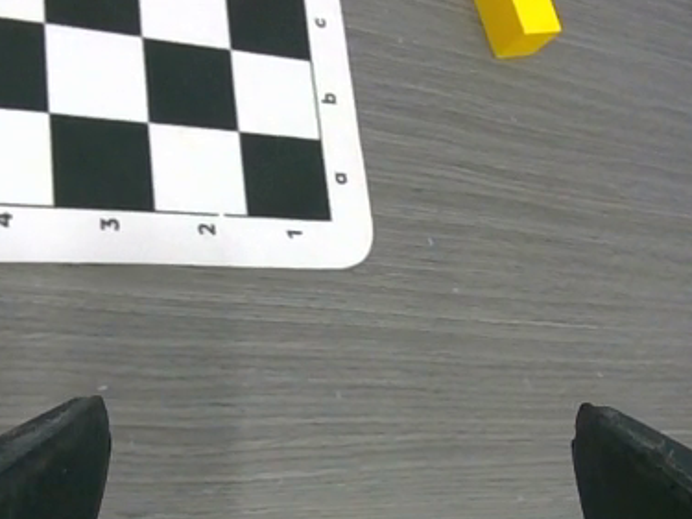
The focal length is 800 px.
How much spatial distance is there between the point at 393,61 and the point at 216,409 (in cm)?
18.5

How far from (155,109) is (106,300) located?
0.263 ft

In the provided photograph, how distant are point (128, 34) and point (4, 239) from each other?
0.099 metres

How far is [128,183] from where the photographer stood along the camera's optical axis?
30.7 centimetres

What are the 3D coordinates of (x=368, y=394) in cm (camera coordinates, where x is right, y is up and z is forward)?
(0.9, -5.6, 32.5)

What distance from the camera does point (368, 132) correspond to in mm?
363

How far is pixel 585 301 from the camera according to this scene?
39.1 cm

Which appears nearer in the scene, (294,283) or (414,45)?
(294,283)

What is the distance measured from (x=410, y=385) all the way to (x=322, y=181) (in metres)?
0.094

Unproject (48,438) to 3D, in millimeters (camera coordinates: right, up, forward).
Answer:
(-46, -28, 122)

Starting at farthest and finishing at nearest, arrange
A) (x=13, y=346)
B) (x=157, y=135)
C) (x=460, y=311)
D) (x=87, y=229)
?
(x=460, y=311) > (x=157, y=135) > (x=87, y=229) > (x=13, y=346)

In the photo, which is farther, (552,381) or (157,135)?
(552,381)

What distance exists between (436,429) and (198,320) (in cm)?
11.1

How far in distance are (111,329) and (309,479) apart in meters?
0.094

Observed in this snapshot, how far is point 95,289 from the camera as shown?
0.290 m

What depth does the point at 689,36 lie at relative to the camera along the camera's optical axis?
1.600 feet

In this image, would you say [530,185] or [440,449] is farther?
[530,185]

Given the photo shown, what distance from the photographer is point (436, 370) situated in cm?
34.3

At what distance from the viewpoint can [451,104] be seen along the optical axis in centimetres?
38.9

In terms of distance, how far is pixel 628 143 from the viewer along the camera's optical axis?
0.437 m

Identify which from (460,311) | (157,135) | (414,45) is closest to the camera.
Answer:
(157,135)

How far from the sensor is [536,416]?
35.9 centimetres

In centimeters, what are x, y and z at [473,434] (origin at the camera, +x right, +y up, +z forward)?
(5.5, -7.6, 34.1)
